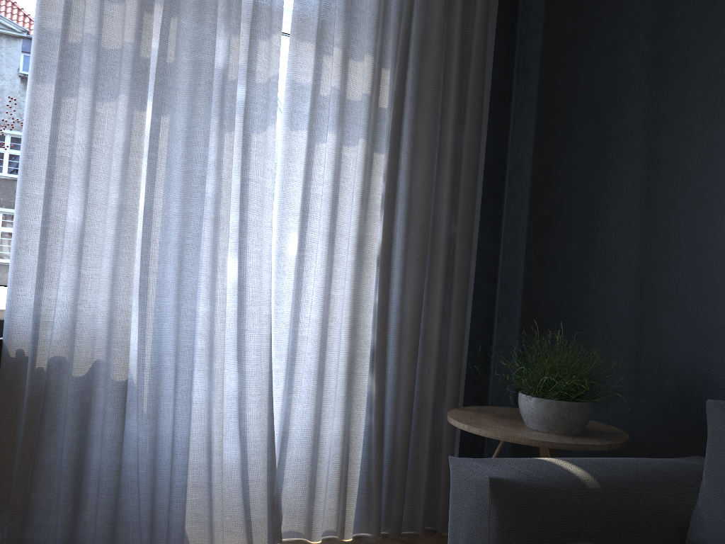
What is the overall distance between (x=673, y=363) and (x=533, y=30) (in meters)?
1.72

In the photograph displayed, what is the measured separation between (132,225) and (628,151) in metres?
1.84

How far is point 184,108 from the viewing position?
2.32 metres

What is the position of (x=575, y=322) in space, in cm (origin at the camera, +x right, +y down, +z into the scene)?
(86, 16, 254)

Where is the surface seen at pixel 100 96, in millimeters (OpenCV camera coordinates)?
(-909, -642, 2175)

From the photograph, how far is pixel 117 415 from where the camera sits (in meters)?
2.19

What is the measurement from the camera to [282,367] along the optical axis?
2.47 meters

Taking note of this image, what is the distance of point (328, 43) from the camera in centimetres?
248

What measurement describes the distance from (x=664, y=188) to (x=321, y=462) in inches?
64.1

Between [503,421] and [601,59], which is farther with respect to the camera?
[601,59]

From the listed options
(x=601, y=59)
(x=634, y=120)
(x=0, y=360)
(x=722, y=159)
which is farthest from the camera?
(x=601, y=59)

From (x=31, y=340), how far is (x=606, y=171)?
2182mm

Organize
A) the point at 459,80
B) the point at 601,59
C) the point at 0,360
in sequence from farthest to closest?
1. the point at 459,80
2. the point at 601,59
3. the point at 0,360

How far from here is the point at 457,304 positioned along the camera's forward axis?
2.72 meters

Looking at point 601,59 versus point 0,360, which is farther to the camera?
point 601,59

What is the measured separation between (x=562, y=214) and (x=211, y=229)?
4.77 feet

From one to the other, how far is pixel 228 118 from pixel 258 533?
5.07ft

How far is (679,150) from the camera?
214cm

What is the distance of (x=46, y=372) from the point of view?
2.14 metres

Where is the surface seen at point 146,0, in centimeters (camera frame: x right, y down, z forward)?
(-76, -100, 223)

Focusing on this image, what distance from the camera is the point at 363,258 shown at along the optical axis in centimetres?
256

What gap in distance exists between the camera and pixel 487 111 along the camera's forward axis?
2.85 m

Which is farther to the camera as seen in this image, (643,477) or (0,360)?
(0,360)
